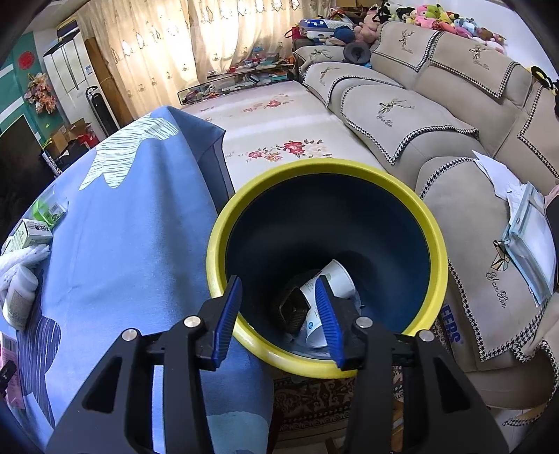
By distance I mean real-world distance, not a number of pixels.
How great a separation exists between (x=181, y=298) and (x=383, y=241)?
0.245 metres

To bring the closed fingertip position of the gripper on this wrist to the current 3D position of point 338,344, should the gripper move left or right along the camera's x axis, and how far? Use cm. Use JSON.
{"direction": "right", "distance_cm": 2.2}

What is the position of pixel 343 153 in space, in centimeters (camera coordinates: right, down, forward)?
(33.2, -38.1, 100.1)

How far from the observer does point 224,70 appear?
1.978 meters

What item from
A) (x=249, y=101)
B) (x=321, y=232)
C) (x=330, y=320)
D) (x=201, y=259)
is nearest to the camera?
(x=330, y=320)

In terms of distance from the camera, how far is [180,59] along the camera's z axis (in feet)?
5.700

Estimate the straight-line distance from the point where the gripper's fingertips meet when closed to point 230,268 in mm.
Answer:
92

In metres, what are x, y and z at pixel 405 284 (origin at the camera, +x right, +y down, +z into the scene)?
(0.149, 0.065, 0.213)

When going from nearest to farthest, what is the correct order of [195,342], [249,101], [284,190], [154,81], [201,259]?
[195,342] → [201,259] → [284,190] → [249,101] → [154,81]

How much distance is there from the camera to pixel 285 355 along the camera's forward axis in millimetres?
136

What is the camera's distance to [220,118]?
1.469 meters

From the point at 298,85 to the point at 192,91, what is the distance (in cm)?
119.5

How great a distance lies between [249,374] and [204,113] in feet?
6.448

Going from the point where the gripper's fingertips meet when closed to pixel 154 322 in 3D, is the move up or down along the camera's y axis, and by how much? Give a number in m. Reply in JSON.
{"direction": "down", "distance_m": 0.025}

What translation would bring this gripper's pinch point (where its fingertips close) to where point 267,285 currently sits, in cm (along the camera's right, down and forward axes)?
(-1.7, 5.2, 19.6)

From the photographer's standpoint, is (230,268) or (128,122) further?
(128,122)

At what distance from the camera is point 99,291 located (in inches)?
5.17

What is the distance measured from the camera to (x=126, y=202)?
192 millimetres

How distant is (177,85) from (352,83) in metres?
2.108

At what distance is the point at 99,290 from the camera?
0.132m

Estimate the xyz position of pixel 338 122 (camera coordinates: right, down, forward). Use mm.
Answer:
(384, -671, 1202)

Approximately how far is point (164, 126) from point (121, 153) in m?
0.081

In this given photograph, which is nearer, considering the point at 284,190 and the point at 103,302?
the point at 103,302

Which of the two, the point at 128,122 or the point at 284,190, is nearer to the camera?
the point at 284,190

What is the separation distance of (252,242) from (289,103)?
156.1 cm

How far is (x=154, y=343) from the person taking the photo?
0.067m

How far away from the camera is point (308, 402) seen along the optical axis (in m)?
0.566
